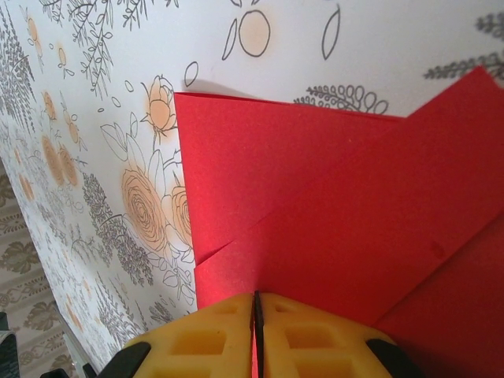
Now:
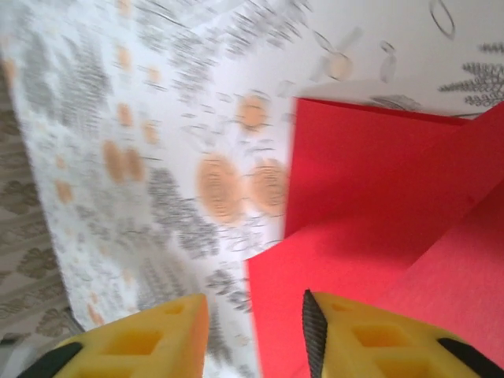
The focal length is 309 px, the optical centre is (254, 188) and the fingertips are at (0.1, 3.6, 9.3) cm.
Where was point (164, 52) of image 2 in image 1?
[65, 23]
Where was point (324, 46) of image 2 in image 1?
[235, 1]
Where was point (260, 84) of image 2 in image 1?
[162, 65]
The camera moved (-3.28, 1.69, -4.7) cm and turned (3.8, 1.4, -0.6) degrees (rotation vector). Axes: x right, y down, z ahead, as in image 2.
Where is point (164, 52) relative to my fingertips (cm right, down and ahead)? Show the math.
In image 1: (65, 23)
Lens distortion: small
Corrected for the turn = (65, 23) rotated by (-3.8, -1.4, 0.6) degrees = (63, 44)
Disparity in x = 63 - 164 = -101 px
Pixels from centre = 63 - 254 = -191 px
Depth = (focal length · move right - pixels from centre · move ahead) / disparity = (309 · (-3.28) - (-191) · (-4.7)) / (-101) = (-1013.52 - 897.7) / (-101) = -1911.22 / (-101) = 18.9 cm
Right of the camera = (x - centre x) · depth / focal length = (164 - 254) · 18.9 / 309 = -5.5 cm
Down from the camera = (y - centre y) · depth / focal length = (52 - 188) · 18.9 / 309 = -8.3 cm
From the fingertips = (right, down, depth) - fingertips = (-5.5, -8.3, 18.9) - (0.1, 3.6, 9.3) = (-5.6, -11.9, 9.6) cm
Between the fingers? no
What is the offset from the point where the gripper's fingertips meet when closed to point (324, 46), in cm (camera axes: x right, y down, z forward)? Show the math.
In image 1: (235, 1)
Lens distortion: small
Corrected for the turn = (235, 1) rotated by (-3.8, -1.4, 0.6) degrees = (230, 27)
Disparity in x = 230 - 324 = -94 px
Pixels from centre = 230 - 254 = -24 px
Depth = (focal length · move right - pixels from centre · move ahead) / disparity = (309 · (-3.28) - (-24) · (-4.7)) / (-94) = (-1013.52 - 112.8) / (-94) = -1126.32 / (-94) = 12.0 cm
Right of the camera = (x - centre x) · depth / focal length = (324 - 254) · 12.0 / 309 = 2.7 cm
Down from the camera = (y - centre y) · depth / focal length = (46 - 188) · 12.0 / 309 = -5.5 cm
From the fingertips = (right, down, depth) - fingertips = (2.7, -5.5, 12.0) - (0.1, 3.6, 9.3) = (2.6, -9.1, 2.7) cm
Between the fingers? no
